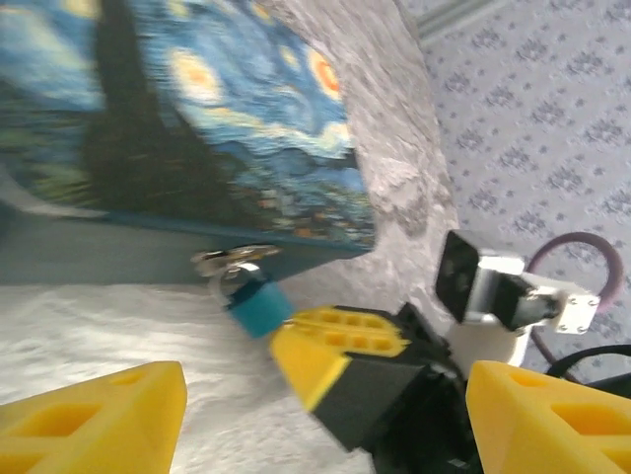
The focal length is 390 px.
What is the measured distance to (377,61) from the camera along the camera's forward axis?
1.682ft

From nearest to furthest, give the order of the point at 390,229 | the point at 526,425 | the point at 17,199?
1. the point at 526,425
2. the point at 17,199
3. the point at 390,229

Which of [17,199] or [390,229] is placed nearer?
[17,199]

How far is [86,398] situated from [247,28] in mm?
171

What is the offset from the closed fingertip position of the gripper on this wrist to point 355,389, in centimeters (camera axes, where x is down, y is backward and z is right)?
(3.6, -8.7, 1.5)

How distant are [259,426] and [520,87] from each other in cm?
69.3

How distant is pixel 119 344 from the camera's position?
180 mm

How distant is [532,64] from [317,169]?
64.7 cm

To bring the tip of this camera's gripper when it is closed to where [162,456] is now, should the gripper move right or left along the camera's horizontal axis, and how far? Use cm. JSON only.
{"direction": "left", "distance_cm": 3.5}

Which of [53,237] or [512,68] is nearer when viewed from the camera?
[53,237]

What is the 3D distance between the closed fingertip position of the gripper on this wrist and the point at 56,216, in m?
0.082

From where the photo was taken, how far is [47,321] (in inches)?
6.25

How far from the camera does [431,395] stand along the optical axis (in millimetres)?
191

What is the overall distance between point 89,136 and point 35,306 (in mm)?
89

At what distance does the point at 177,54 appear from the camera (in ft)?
0.472

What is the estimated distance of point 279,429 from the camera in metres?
0.246

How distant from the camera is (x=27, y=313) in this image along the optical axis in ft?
0.505

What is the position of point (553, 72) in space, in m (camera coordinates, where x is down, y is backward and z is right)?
(-0.275, -0.639, 0.390)

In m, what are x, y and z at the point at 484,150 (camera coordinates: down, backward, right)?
(-0.158, -0.701, 0.299)

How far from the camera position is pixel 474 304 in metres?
0.188

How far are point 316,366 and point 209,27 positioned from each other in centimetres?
15.6

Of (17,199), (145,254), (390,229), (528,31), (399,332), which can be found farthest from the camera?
(528,31)

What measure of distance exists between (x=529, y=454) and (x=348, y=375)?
4.57 inches

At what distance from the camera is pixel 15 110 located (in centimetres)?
9.8

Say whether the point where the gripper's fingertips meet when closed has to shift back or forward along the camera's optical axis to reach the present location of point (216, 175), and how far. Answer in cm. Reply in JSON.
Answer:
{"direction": "forward", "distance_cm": 5.1}

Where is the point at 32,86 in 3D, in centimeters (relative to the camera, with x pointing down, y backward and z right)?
(-4.0, -10.2, -7.7)
